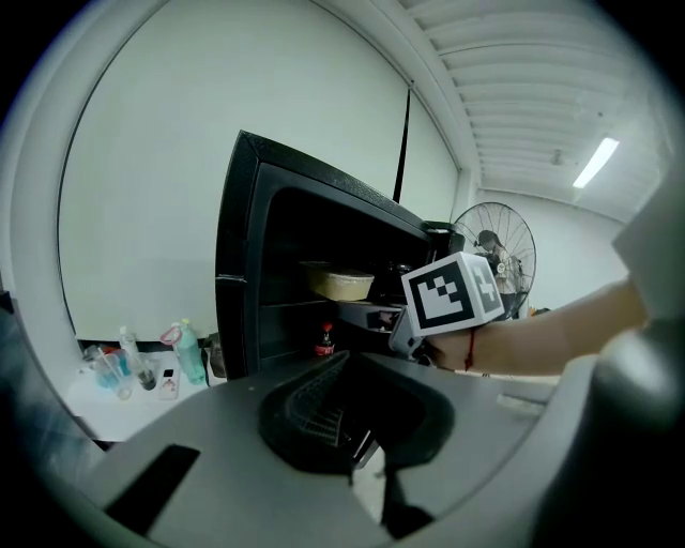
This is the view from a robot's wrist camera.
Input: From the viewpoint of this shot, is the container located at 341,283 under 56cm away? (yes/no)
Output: yes
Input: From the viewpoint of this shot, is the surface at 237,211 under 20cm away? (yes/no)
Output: yes
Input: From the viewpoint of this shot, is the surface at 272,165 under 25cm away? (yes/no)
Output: yes
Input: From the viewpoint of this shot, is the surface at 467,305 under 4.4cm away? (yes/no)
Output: no
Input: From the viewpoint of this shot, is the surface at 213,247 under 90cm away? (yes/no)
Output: yes
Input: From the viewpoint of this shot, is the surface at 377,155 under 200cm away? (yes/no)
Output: yes
